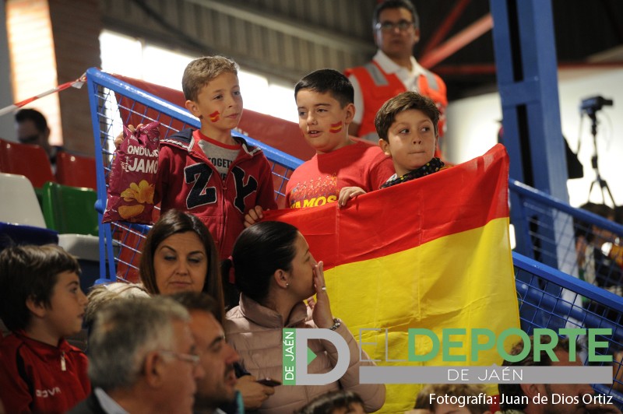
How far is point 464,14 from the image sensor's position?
3071 centimetres

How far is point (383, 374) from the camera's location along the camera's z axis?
242 inches

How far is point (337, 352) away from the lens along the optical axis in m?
6.02

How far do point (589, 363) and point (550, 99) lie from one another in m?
5.29

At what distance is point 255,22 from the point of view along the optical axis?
26912 mm

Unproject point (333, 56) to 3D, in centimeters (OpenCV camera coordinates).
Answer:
(39, -265, 2988)

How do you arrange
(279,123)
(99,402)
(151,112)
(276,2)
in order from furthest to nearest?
(276,2)
(279,123)
(151,112)
(99,402)

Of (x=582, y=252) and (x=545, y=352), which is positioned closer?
(x=545, y=352)

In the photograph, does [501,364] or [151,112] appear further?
[151,112]

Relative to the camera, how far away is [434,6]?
100 feet

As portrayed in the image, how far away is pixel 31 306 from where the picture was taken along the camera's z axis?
5967 mm

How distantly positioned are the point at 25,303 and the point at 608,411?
2.22m

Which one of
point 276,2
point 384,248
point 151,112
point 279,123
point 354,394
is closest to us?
point 354,394

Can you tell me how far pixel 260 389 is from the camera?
5630 millimetres

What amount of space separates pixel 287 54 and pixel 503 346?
22183 millimetres

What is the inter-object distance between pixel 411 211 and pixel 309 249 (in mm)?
621

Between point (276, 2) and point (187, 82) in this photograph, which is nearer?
point (187, 82)

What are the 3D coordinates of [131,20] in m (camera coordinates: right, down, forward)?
(-2.40, -2.50, 22.73)

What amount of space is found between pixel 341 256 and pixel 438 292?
2.26 feet

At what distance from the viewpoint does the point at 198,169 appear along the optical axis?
23.7 ft

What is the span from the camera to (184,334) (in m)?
4.47

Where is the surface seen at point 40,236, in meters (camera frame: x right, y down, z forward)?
(-1.20, 0.13, 7.53)

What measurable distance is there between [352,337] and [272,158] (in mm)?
1872
